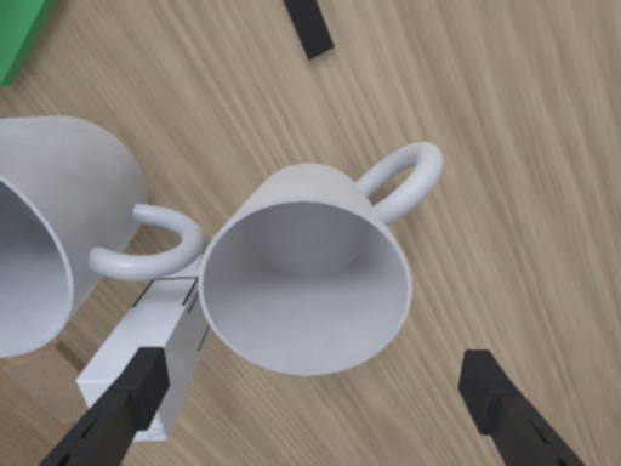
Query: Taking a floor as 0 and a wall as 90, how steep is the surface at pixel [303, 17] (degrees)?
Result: 0
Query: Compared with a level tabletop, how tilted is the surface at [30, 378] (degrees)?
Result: 0
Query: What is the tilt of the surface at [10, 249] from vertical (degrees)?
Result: 6
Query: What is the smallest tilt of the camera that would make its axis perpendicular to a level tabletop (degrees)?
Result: 26
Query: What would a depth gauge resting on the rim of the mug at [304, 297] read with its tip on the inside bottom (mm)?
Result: 68
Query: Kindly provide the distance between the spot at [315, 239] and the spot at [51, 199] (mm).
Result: 127
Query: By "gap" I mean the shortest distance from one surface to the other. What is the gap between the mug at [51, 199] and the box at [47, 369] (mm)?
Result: 81
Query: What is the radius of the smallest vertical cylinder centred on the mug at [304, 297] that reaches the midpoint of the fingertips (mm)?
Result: 11
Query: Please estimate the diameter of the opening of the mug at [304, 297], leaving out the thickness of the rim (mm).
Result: 82
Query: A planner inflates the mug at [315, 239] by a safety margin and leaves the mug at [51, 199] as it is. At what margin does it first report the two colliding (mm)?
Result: 9
